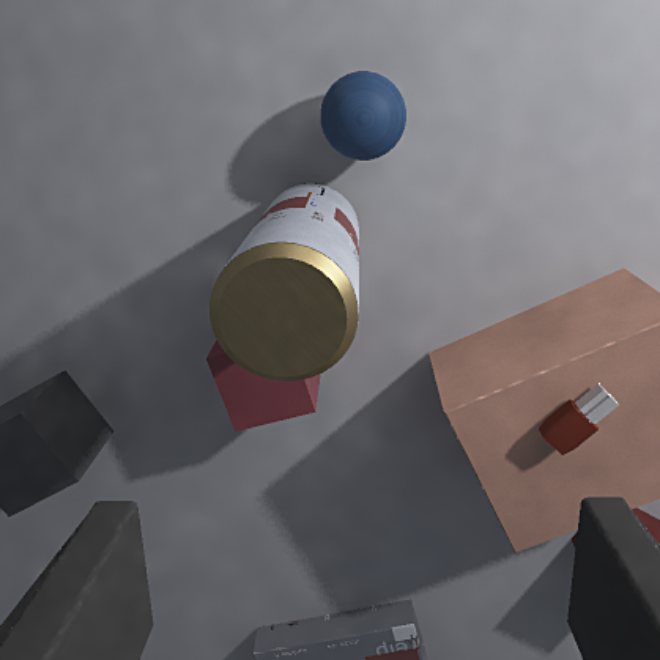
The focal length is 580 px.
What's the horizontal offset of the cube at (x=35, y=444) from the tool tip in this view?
0.176 m left.
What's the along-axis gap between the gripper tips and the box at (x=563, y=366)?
0.183 m.
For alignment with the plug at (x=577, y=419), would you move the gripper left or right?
Right.
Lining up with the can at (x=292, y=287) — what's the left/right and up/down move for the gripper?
0.023 m left, then 0.010 m up.
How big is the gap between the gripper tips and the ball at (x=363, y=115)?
0.215 m.
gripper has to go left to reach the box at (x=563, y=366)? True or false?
False.
